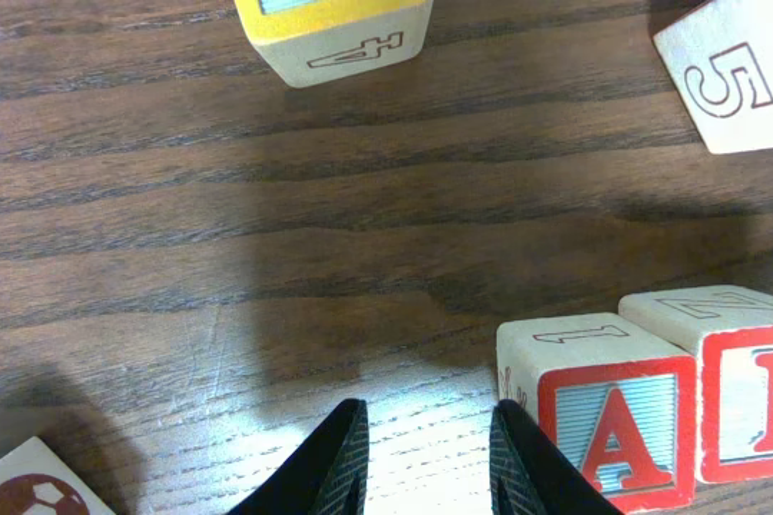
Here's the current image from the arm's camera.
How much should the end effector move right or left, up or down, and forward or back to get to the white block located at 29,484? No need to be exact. left: 8 cm / down: 1 cm / back: 1 cm
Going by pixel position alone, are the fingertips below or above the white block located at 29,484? above
